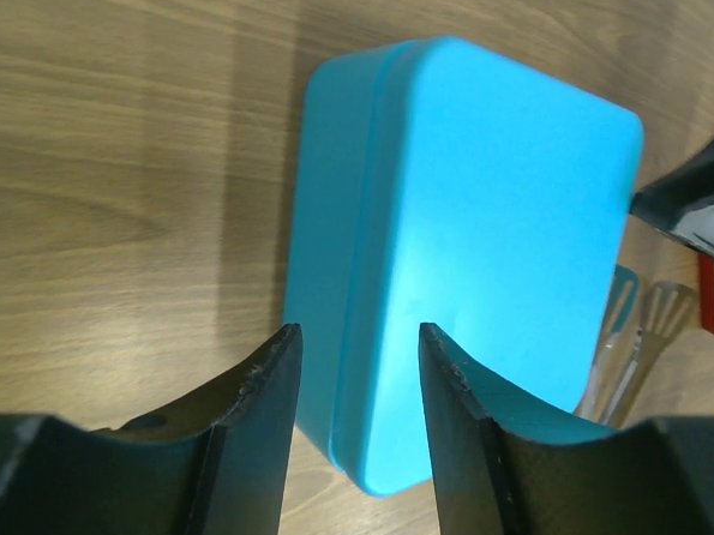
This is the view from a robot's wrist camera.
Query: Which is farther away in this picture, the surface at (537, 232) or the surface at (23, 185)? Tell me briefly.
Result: The surface at (537, 232) is further.
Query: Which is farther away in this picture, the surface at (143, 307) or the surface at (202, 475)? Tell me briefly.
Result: The surface at (143, 307) is further.
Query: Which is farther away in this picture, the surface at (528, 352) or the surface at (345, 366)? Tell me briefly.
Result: The surface at (528, 352) is further.
